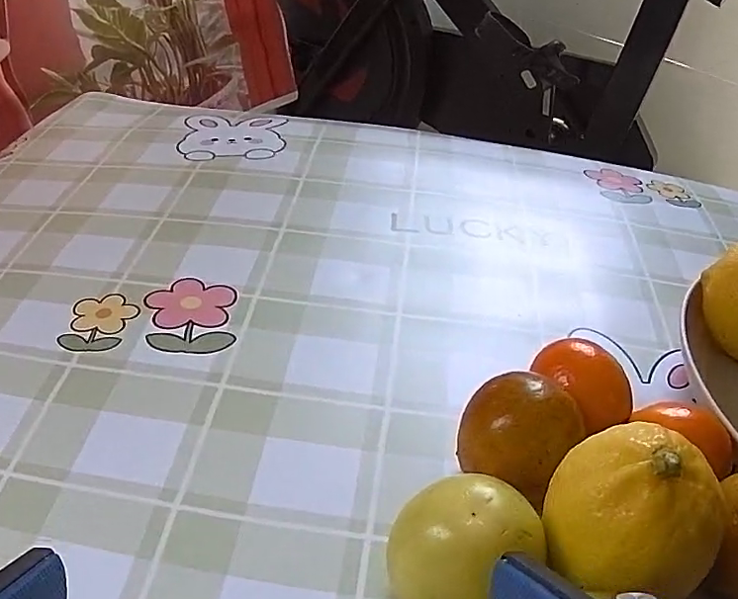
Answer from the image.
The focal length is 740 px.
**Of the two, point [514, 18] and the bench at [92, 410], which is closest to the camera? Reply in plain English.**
The bench at [92, 410], it seems.

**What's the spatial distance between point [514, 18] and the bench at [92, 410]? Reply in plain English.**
I'd say 50.1 inches.

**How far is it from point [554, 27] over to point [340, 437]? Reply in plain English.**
Approximately 48.7 inches.

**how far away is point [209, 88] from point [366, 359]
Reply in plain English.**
I'd say 35.7 inches.

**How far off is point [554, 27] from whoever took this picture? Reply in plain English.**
51.2 inches or so.

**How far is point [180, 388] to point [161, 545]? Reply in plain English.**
It's about 2.9 inches.

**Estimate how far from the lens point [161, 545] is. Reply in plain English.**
I'd say 8.6 inches.

